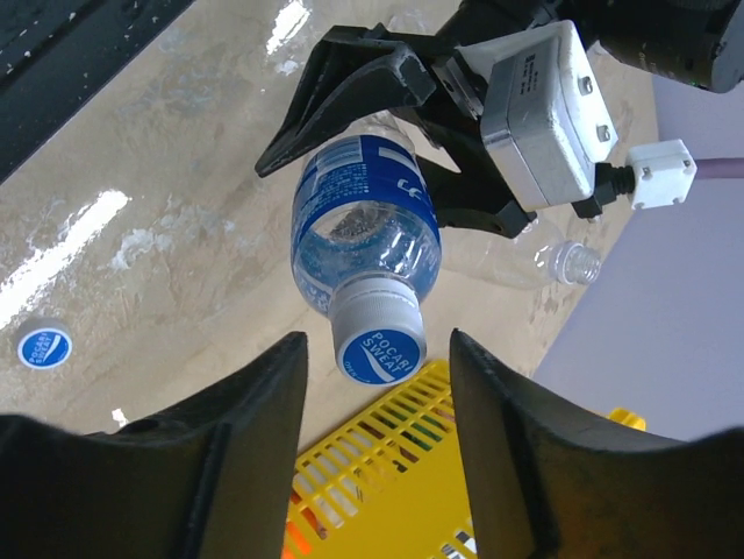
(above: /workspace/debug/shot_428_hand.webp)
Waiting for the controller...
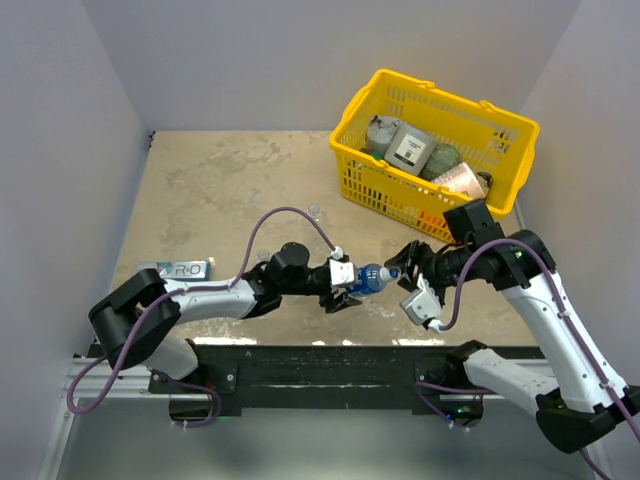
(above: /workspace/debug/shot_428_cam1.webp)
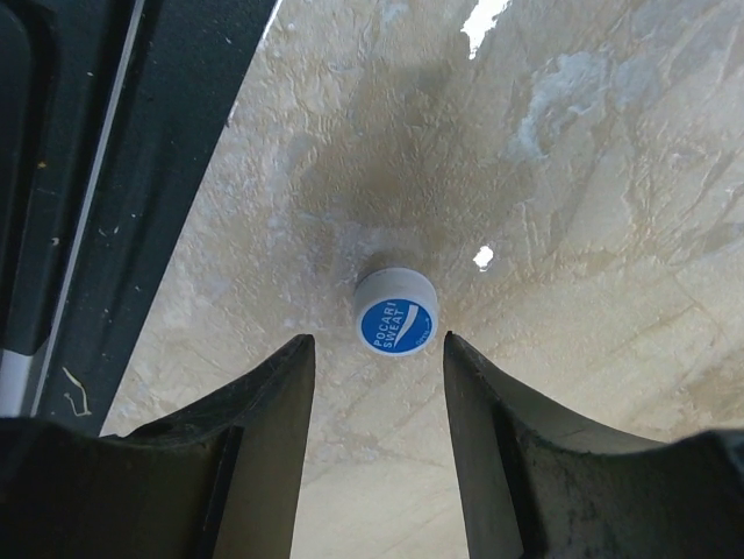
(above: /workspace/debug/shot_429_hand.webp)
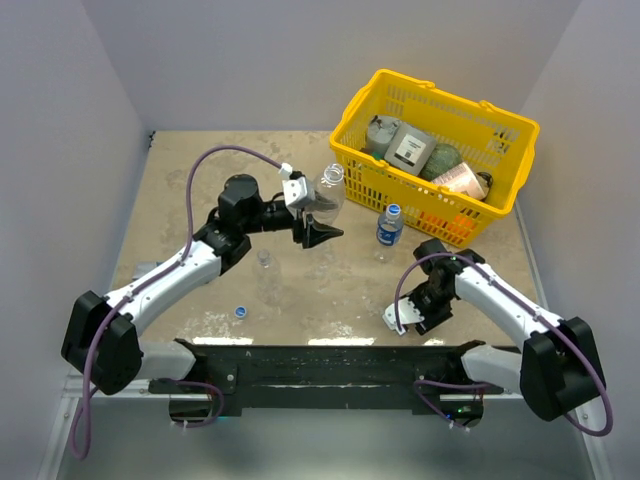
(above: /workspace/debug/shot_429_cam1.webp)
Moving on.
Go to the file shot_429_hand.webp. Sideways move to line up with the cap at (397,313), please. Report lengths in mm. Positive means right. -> 7
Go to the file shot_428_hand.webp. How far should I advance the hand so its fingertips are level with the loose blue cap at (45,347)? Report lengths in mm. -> 76
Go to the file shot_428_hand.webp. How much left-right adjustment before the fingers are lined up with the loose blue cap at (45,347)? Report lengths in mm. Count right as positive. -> -217
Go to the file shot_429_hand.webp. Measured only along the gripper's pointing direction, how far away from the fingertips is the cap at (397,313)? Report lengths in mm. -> 9
